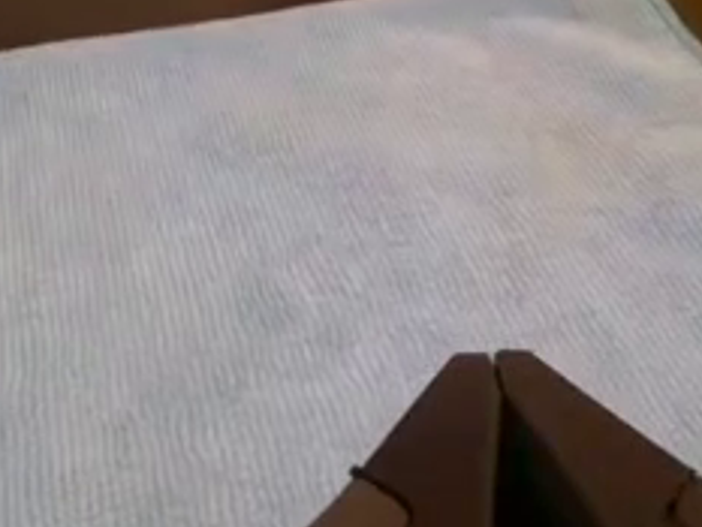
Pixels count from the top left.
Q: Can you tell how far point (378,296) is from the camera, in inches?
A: Somewhere near 8.4in.
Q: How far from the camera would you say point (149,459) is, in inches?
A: The camera is 7.3in from point (149,459).
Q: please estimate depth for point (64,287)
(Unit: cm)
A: Depth: 21.7cm.
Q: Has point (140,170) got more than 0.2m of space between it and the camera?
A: yep
